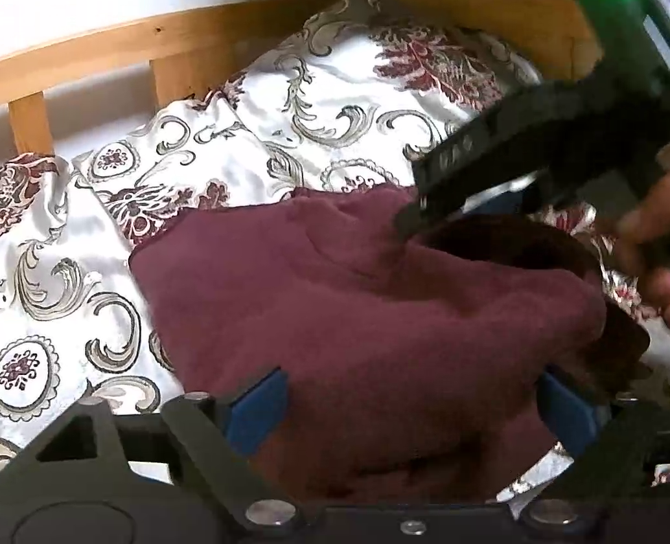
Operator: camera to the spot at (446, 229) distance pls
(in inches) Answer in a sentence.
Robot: From where the picture was taken, the spot at (446, 229) is about 9.0 inches away.
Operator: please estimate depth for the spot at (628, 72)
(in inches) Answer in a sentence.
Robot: Seen from the camera, the spot at (628, 72) lies at a depth of 5.5 inches.
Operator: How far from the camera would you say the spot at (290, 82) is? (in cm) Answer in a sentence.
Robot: The spot at (290, 82) appears at a camera distance of 50.3 centimeters.
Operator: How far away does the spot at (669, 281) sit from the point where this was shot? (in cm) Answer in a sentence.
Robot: In this image, the depth of the spot at (669, 281) is roughly 15.6 centimeters.
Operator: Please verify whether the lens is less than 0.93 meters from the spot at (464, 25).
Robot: Yes
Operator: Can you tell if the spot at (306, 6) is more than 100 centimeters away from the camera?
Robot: No
